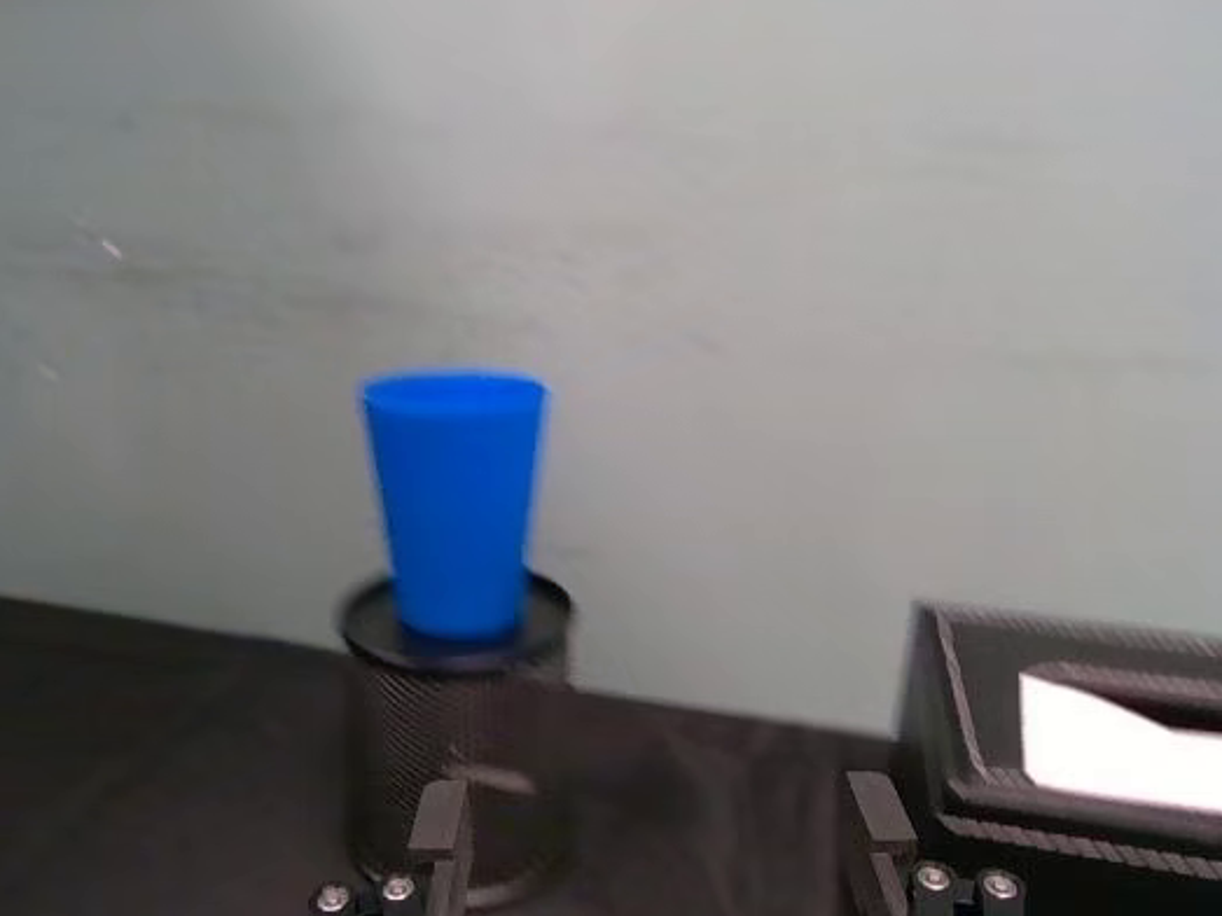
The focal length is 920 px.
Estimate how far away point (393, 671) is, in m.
0.295
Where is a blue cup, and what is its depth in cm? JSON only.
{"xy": [456, 435], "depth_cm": 28.1}
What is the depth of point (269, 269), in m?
0.761
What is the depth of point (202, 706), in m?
0.441
